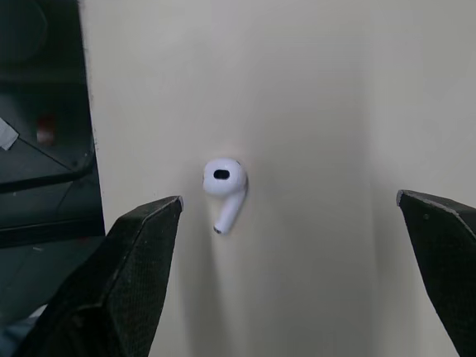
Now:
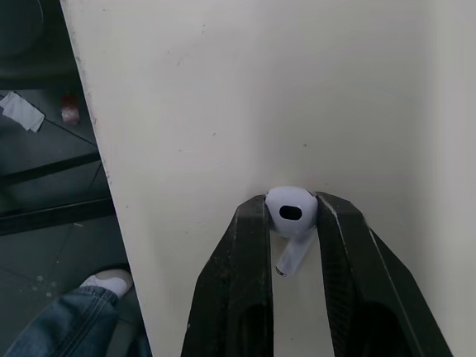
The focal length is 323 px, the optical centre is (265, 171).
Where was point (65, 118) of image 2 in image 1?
[40, 138]
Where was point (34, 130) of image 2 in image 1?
[5, 148]
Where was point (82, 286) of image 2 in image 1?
[30, 317]
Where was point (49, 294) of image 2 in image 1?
out of view
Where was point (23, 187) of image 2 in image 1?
out of view
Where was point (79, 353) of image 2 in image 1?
out of view
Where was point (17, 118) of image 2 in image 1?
out of view
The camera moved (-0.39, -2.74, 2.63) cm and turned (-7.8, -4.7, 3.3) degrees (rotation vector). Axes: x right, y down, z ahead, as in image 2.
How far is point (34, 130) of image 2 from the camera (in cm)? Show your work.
In image 1: (5, 148)
Lens distortion: too large to triangulate
Depth ≈ 75.4 cm
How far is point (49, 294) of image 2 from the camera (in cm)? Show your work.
In image 1: out of view, so can't triangulate
Depth ≈ 80.1 cm
